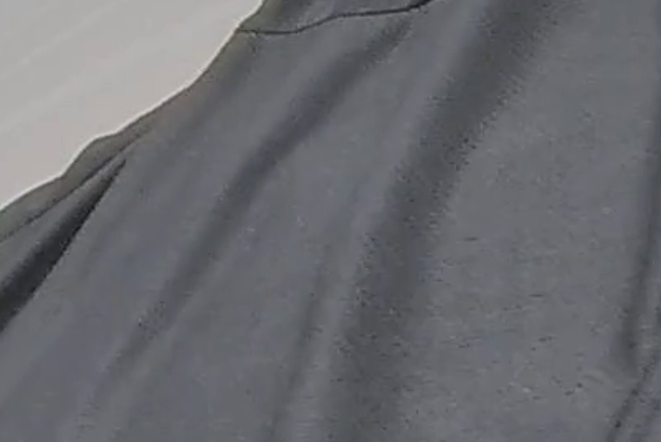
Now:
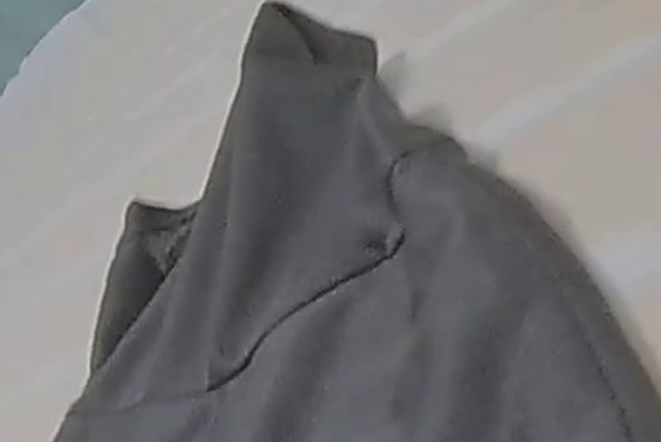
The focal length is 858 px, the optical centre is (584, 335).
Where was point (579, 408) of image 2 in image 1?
out of view
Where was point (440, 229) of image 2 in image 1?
out of view
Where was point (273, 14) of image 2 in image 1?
out of view
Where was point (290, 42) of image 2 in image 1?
out of view
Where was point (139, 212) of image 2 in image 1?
out of view
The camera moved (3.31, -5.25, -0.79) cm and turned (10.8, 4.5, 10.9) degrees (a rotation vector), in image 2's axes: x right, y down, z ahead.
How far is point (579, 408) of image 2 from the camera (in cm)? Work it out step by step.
Match in image 1: out of view, so can't triangulate
Depth by eye ≈ 15.2 cm
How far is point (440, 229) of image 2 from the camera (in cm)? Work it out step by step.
Match in image 1: out of view, so can't triangulate
Depth by eye ≈ 19.8 cm
